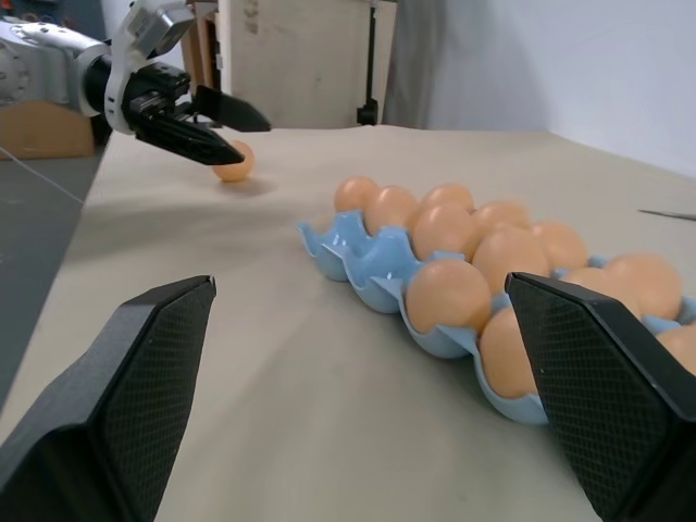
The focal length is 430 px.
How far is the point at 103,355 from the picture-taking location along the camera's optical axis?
64 millimetres

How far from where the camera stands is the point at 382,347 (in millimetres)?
230

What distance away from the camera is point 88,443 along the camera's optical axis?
54 millimetres

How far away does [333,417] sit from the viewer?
18.5 centimetres

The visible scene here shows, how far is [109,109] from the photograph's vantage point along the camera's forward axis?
0.32 m

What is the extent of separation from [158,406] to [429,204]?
27.3 centimetres

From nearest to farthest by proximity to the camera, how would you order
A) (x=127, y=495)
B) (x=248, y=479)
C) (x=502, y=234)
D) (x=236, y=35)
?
(x=127, y=495)
(x=248, y=479)
(x=502, y=234)
(x=236, y=35)

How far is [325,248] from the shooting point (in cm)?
26.6

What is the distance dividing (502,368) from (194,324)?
0.428ft

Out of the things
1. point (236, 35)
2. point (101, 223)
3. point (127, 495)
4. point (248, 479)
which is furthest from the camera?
point (236, 35)

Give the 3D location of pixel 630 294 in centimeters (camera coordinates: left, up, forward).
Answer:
(-14.0, -1.7, 20.8)

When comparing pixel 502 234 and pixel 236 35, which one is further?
pixel 236 35

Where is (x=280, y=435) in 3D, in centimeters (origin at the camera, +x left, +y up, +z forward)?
(2.5, -7.1, 17.4)

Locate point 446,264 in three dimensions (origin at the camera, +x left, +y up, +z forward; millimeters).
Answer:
(-51, -2, 211)

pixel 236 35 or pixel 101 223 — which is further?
pixel 236 35

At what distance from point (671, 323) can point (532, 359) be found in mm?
164

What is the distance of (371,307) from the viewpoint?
0.26 metres

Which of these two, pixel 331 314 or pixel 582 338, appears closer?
pixel 582 338

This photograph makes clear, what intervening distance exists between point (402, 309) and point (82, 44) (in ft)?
1.04

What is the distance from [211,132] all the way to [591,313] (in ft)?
1.05

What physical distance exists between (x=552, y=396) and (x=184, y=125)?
1.058 feet

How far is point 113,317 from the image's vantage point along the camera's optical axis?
0.07m

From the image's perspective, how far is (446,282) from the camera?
20.3 centimetres
